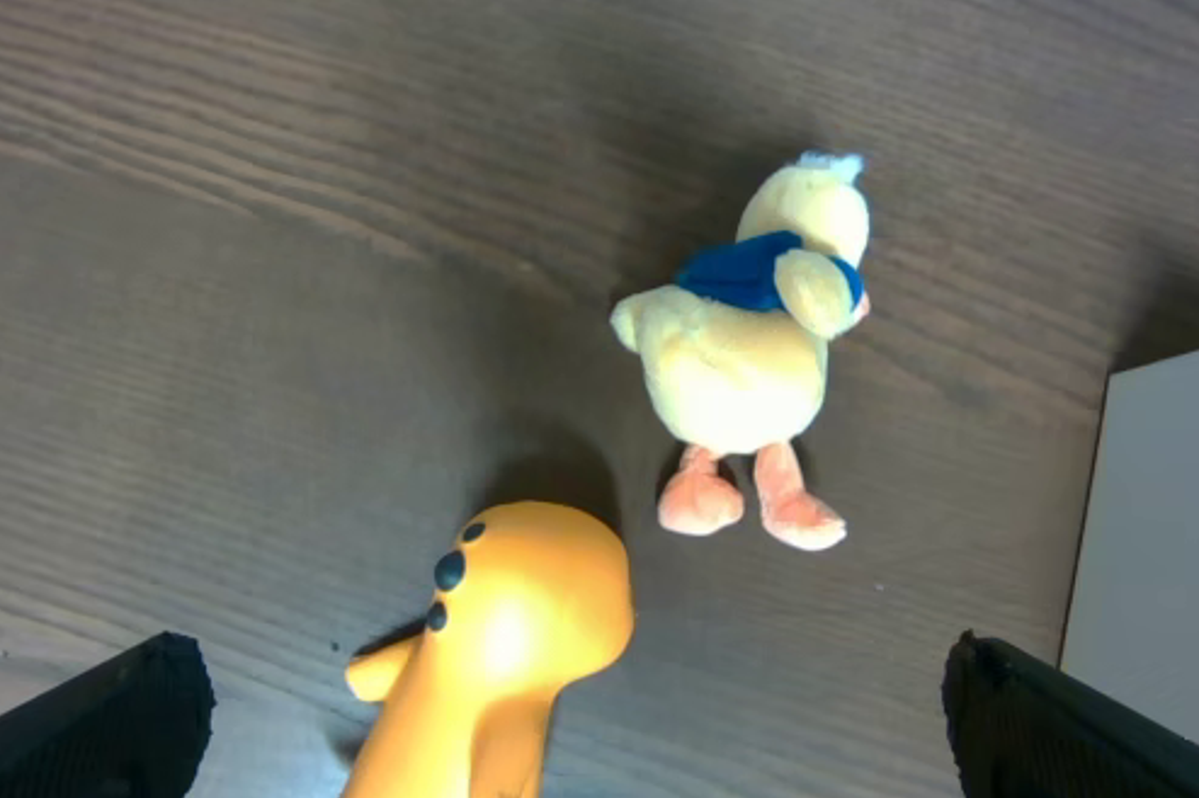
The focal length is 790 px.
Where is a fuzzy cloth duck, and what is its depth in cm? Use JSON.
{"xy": [726, 331], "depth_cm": 26.3}
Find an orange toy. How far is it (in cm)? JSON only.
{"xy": [527, 629], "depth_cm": 24.3}
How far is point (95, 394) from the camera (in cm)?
30.7
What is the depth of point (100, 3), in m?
0.34
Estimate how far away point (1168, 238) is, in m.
0.35
